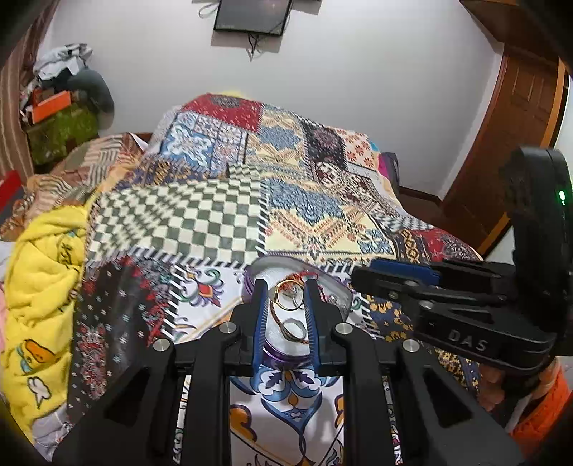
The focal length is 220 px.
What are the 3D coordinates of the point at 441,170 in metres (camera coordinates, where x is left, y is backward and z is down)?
(-1.504, -1.715, -0.597)

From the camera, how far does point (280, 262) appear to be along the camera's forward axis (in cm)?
20.8

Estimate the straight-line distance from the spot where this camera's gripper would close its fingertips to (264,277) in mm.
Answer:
65

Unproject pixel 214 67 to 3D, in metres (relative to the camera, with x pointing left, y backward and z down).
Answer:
(0.444, -1.008, -0.990)

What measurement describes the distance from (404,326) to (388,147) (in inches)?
65.69

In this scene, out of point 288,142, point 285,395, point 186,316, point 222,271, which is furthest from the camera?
point 288,142

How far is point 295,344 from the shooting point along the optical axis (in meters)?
0.154

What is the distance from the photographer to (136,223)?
22.8 cm

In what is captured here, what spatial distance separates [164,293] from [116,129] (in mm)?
1658

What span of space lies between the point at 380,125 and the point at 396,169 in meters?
0.350

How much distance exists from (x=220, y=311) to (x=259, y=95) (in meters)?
1.377

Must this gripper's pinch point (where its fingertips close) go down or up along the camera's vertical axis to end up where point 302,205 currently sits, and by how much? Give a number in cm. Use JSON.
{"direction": "up", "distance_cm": 6.8}

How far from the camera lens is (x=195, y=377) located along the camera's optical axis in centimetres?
5.2

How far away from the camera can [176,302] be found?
0.175 m

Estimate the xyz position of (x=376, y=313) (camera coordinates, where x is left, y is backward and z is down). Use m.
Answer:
(-0.104, -0.228, 0.095)

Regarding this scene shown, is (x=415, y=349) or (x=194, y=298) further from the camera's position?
(x=194, y=298)

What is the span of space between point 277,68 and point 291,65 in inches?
3.46

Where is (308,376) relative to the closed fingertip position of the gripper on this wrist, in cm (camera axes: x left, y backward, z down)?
(-1.7, -2.2, 8.6)

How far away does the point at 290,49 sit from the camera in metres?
0.990

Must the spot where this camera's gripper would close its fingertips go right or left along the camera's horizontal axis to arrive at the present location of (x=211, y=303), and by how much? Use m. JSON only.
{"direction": "left", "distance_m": 0.068}

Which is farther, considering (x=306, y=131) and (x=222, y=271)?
(x=306, y=131)

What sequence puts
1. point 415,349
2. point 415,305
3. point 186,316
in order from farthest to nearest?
point 186,316 > point 415,305 > point 415,349

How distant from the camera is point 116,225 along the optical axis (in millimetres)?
231

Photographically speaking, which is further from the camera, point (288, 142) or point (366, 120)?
point (366, 120)

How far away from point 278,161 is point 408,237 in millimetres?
378

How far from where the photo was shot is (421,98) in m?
1.224

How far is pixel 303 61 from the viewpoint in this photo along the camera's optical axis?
1055mm
